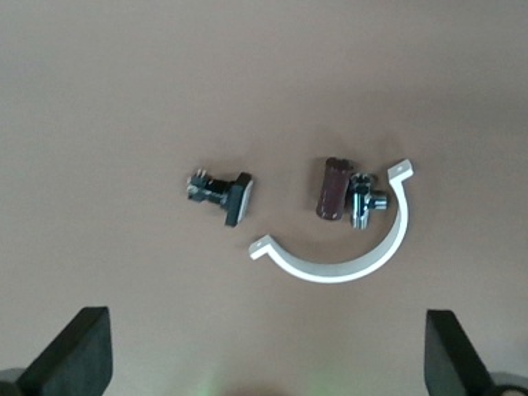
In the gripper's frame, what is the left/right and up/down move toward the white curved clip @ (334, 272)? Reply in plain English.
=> To line the gripper up with the white curved clip @ (334, 272) in its own frame, it should move 47 mm to the right and 128 mm down.
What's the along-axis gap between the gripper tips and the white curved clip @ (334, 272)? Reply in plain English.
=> The fingertips would come level with the white curved clip @ (334, 272) after a forward move of 426 mm.
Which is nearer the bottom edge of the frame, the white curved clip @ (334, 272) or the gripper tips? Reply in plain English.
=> The gripper tips are closer to the bottom edge than the white curved clip @ (334, 272).
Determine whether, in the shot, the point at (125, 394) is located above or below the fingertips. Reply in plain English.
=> In the shot, the point at (125, 394) is below the fingertips.
